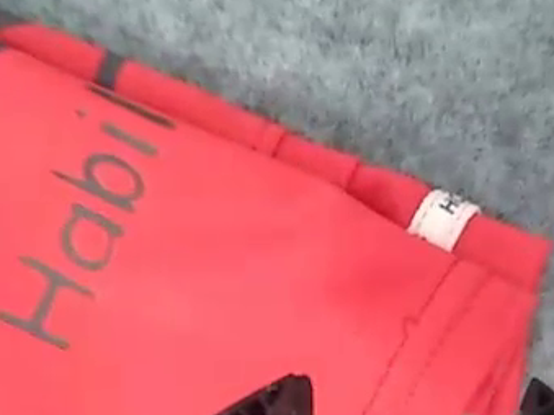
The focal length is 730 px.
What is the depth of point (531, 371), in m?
0.18
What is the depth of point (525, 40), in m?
0.16
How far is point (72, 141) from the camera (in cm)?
14.9
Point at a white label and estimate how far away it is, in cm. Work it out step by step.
Location: (442, 218)
Edge pixels: (432, 242), (455, 195)
Size in the image = sqrt((455 - 432)^2 + (242 - 195)^2) = 52 px
Real size: about 1.1 cm
Depth = focal length * real size / size in the image = 730 * 1.1 / 52 = 15.4 cm
